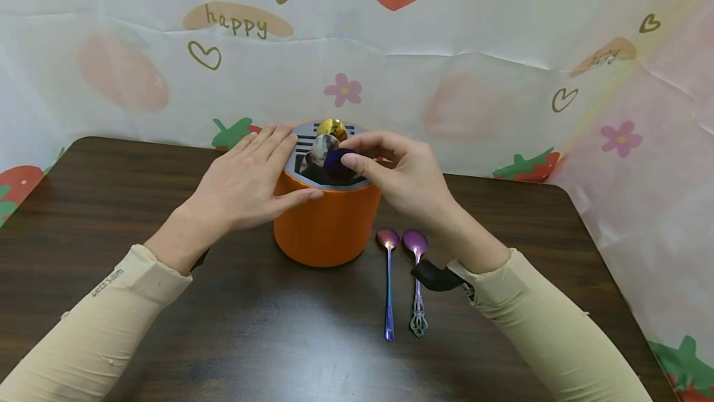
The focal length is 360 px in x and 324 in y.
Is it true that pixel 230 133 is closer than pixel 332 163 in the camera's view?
No

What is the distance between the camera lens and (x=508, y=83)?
1.986 feet

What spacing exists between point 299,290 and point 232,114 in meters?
0.375

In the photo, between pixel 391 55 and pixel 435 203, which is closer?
pixel 435 203

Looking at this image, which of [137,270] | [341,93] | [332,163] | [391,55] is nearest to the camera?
[137,270]

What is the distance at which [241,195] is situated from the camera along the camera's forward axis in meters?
0.385

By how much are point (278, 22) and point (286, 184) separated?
0.896 feet

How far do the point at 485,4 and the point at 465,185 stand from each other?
1.299 feet

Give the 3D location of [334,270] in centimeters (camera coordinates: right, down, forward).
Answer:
(-3.8, 12.4, 59.2)

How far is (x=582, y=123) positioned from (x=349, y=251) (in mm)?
537

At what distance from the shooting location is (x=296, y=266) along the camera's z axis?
584mm

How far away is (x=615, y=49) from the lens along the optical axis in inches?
23.84

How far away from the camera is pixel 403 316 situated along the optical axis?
55.5 centimetres

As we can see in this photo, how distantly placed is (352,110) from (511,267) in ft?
1.408

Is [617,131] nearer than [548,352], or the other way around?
[548,352]

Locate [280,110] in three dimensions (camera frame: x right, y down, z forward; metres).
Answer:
(-0.143, -0.187, 0.665)

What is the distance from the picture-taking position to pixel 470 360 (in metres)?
0.524

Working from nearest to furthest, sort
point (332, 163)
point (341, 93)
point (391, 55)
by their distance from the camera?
point (332, 163) < point (391, 55) < point (341, 93)

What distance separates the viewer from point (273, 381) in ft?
1.531

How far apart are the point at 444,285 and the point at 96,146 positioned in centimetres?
69.6

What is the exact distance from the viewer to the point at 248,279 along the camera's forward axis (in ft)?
1.800

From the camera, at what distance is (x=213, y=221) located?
1.212 feet

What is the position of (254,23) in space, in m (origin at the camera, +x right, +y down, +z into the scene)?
(-0.148, -0.284, 0.506)
